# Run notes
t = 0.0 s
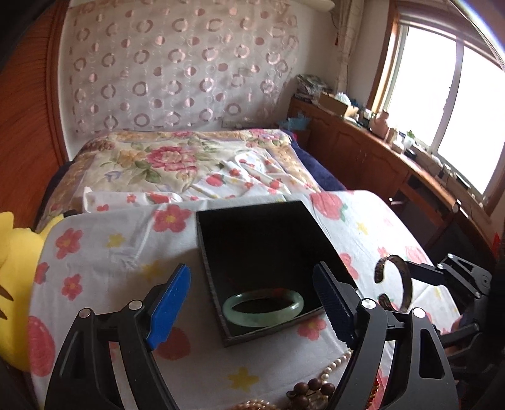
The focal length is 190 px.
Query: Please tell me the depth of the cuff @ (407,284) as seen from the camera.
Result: Roughly 143mm
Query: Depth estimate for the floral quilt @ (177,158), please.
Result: Roughly 892mm
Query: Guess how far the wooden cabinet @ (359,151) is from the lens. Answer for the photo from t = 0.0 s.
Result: Roughly 1300mm
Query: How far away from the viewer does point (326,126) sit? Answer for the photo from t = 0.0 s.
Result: Roughly 1551mm
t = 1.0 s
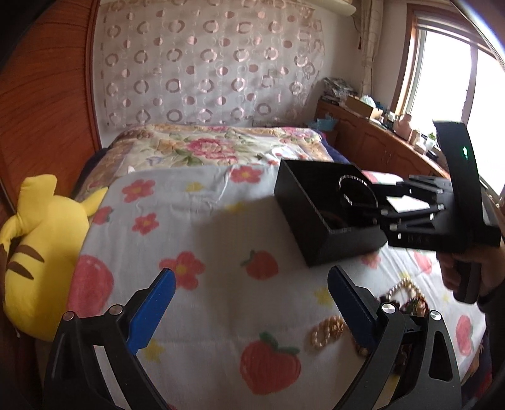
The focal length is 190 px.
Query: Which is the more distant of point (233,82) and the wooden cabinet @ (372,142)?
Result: Point (233,82)
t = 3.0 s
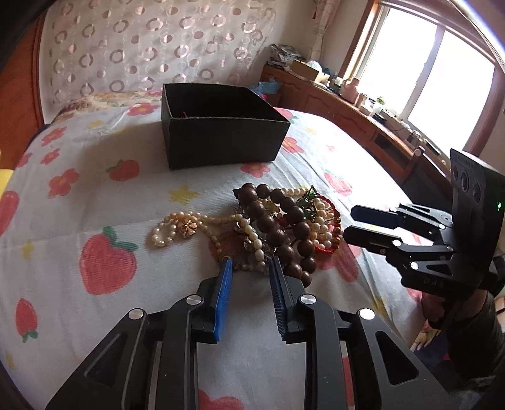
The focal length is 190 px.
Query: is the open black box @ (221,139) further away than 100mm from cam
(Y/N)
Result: Y
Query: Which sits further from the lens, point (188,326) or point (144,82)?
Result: Point (144,82)
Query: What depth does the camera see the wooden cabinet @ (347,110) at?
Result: Roughly 1190mm
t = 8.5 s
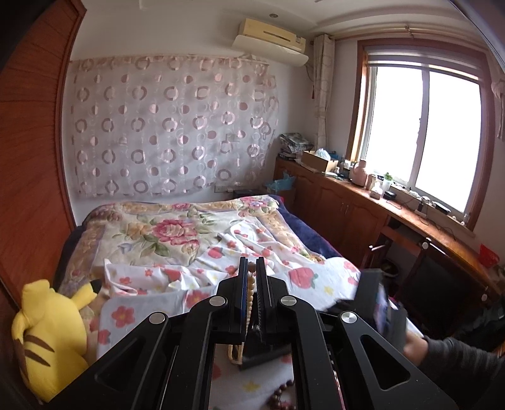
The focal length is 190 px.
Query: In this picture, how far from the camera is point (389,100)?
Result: Roughly 1362mm
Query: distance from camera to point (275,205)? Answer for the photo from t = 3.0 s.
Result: Roughly 154mm
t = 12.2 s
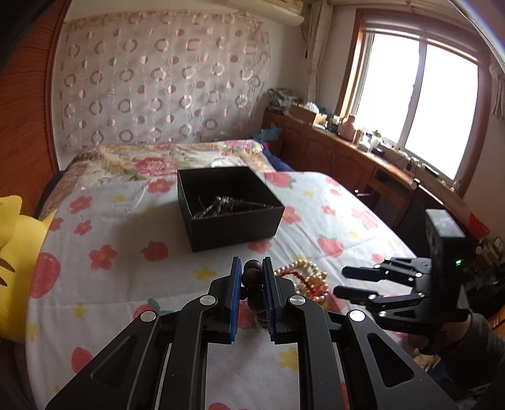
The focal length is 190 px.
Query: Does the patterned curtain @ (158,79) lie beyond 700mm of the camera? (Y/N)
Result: Y
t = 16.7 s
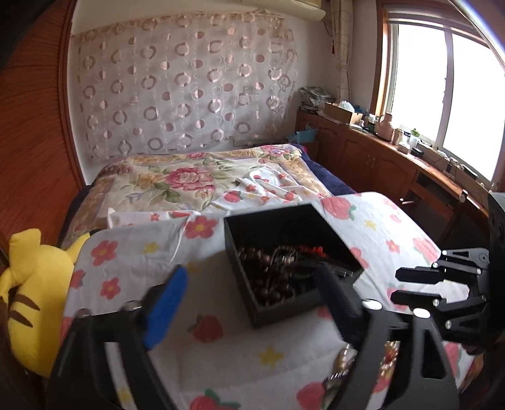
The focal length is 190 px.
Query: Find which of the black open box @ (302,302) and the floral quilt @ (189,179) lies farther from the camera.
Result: The floral quilt
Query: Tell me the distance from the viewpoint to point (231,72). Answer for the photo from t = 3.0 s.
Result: Roughly 1660mm
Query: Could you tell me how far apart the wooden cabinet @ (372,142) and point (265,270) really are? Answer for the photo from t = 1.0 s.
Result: Roughly 1683mm
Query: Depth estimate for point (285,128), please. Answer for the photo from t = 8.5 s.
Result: Roughly 2191mm
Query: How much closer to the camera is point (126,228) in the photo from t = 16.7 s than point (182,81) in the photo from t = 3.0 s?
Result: 1264mm
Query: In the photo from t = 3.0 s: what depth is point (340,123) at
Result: Roughly 1271mm
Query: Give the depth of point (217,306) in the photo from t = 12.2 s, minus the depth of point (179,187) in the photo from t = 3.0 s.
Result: -91mm
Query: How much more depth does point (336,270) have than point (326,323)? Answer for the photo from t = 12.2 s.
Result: Roughly 198mm
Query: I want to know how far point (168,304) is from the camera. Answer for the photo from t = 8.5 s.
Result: Roughly 349mm
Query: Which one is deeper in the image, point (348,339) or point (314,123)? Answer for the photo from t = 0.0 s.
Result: Point (314,123)
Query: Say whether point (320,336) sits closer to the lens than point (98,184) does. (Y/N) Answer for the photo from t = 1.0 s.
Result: Y
